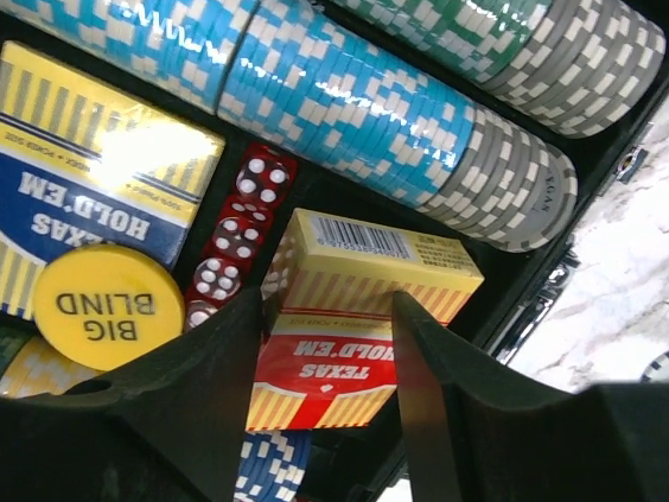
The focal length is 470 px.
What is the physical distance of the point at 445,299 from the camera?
154 mm

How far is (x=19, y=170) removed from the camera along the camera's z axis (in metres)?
0.146

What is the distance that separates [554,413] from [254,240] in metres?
0.132

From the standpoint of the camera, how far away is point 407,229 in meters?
0.168

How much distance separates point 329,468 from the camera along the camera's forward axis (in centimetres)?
21.4

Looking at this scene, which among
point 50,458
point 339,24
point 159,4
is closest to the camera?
point 50,458

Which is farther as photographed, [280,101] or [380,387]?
[380,387]

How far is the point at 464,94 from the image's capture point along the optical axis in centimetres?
14.9

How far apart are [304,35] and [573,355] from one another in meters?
0.198

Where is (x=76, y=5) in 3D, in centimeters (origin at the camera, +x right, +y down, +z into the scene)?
(-6.3, -6.0, 11.3)

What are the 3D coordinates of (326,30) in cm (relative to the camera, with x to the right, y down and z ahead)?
(-0.2, -6.0, 12.5)

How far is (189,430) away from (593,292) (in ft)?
0.645

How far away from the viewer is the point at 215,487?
9.8cm

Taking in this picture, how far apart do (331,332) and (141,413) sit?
0.089 metres

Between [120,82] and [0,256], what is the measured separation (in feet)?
0.241

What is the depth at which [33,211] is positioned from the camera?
0.499 feet

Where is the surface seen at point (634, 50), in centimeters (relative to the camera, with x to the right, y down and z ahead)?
(8.3, -5.6, 12.5)

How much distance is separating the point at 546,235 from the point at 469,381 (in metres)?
0.089

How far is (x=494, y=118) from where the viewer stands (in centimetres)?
13.9

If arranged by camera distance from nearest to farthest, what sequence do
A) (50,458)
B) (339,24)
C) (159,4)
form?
(50,458)
(159,4)
(339,24)

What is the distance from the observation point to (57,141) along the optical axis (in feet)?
0.471

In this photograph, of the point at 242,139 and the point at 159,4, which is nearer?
the point at 159,4
